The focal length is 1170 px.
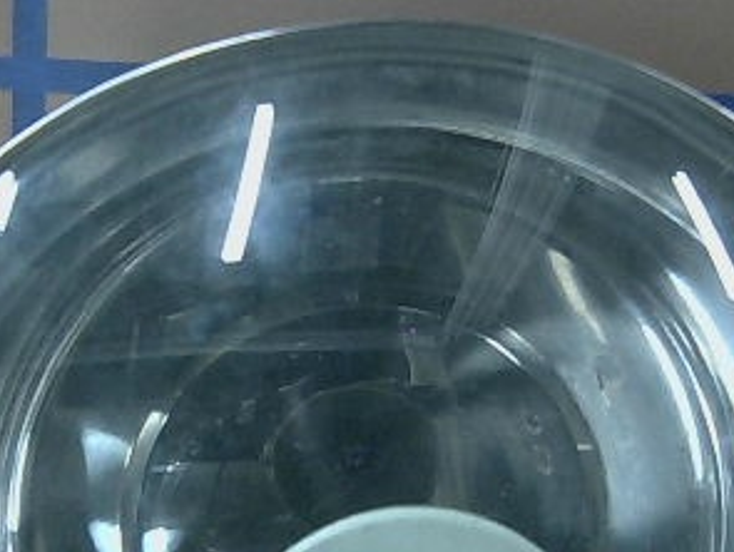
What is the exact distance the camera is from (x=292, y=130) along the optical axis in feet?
0.754

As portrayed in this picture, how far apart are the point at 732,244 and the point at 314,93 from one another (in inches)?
3.39

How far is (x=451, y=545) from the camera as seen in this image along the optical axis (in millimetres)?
188

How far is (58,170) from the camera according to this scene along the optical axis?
0.729 ft

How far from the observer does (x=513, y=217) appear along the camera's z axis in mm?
241

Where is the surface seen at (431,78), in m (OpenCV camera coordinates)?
(0.012, -0.037, 0.227)

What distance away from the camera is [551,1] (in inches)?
14.18

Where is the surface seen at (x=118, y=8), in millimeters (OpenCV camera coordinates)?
(-74, -79, 354)

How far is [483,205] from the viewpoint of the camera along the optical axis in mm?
240

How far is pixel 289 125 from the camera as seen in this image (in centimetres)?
23.0

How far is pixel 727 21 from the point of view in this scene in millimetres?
363

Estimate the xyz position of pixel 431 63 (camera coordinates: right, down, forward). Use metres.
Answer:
(0.012, -0.040, 0.225)

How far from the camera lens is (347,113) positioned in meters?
0.229
